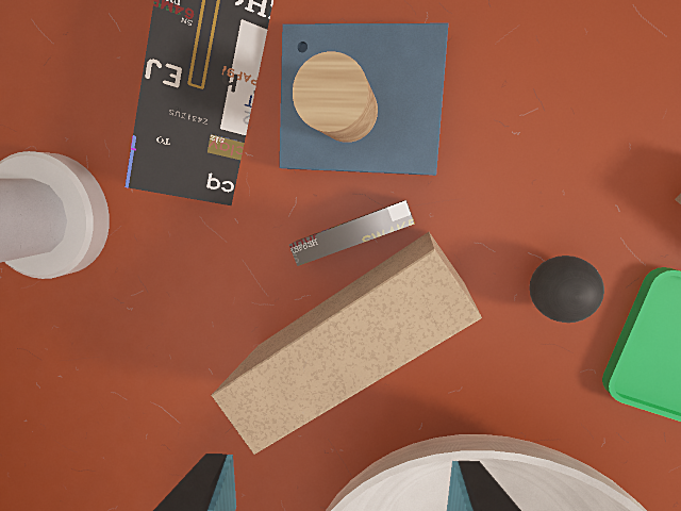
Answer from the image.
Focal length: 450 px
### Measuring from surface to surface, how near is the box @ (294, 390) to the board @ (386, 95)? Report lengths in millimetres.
36

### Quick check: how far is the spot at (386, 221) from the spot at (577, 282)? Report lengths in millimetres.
112

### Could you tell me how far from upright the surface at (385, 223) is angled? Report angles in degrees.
90

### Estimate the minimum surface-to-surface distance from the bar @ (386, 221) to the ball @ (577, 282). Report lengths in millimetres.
77

